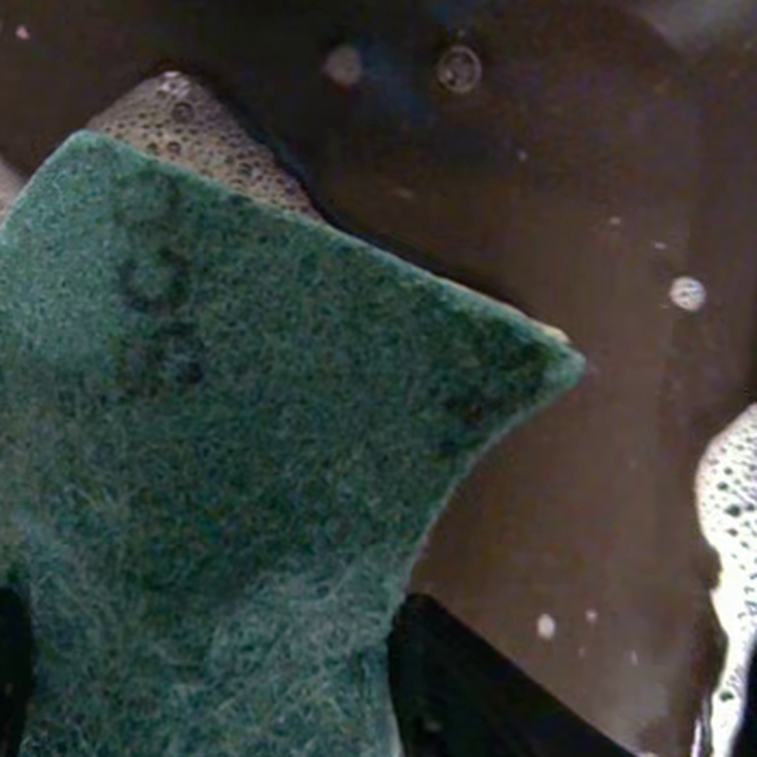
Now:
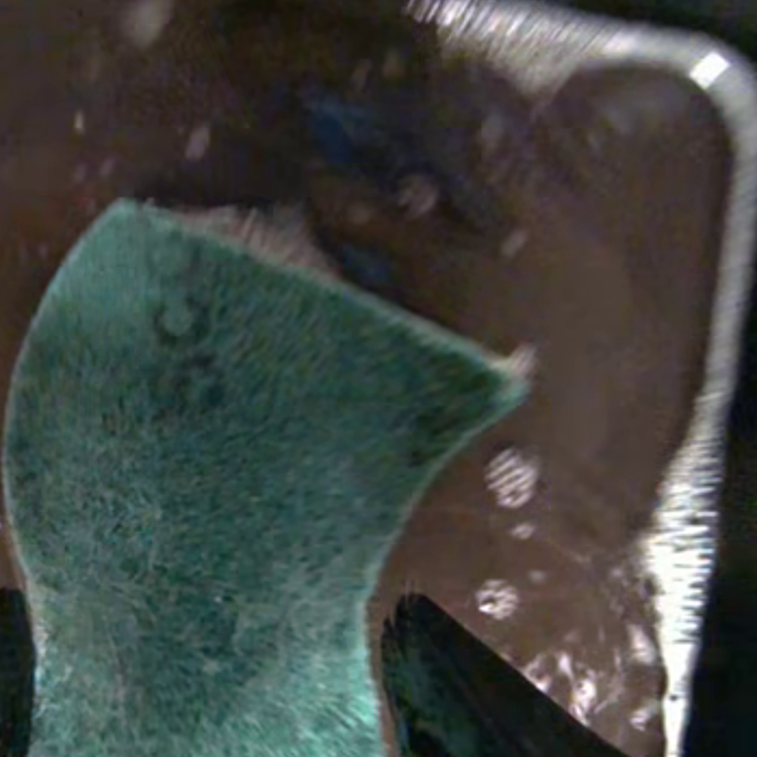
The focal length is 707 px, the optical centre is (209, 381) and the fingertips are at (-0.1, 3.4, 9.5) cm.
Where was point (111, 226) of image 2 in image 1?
[69, 160]
